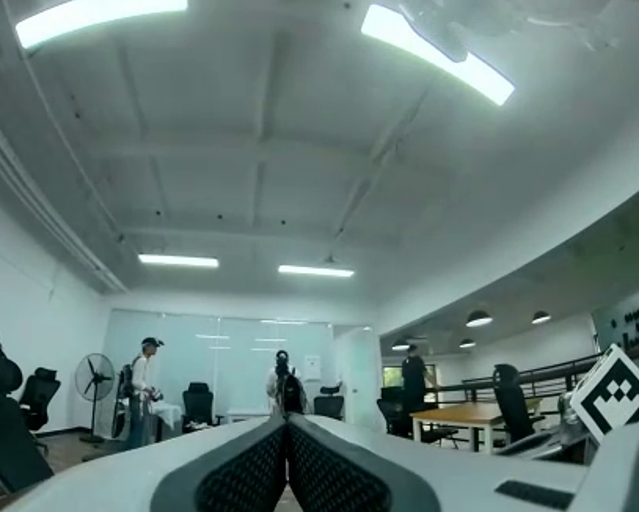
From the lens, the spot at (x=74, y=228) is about 2.67 meters away.
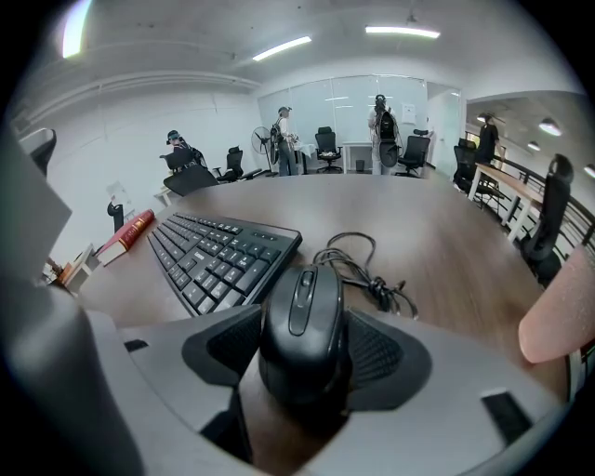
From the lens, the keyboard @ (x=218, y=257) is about 0.17 meters away.
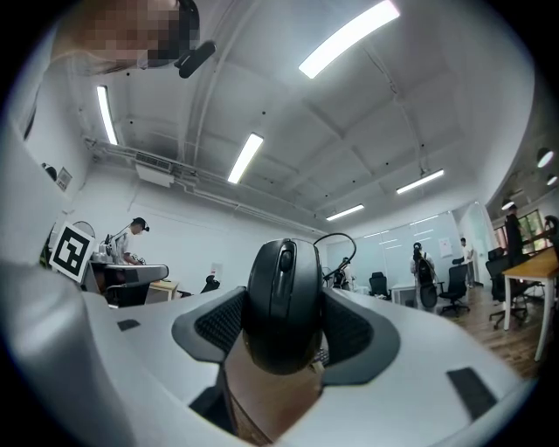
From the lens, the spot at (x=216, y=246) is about 3.39 meters away.
